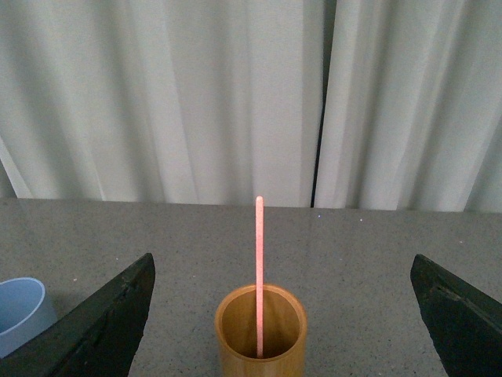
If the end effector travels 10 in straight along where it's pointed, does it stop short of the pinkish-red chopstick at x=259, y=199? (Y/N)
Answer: N
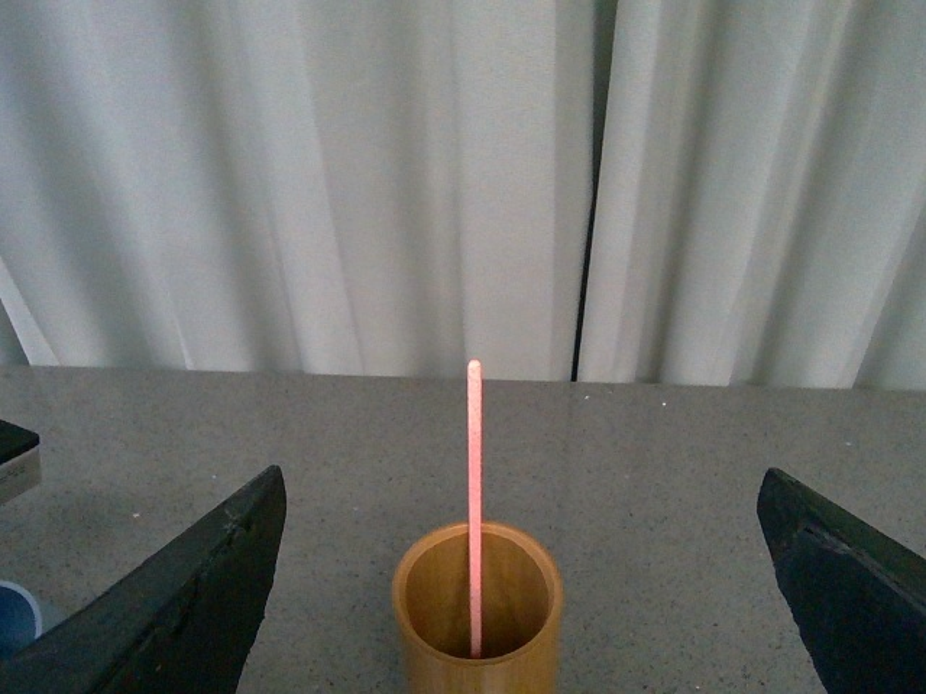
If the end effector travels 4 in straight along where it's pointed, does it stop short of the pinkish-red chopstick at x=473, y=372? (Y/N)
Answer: Y
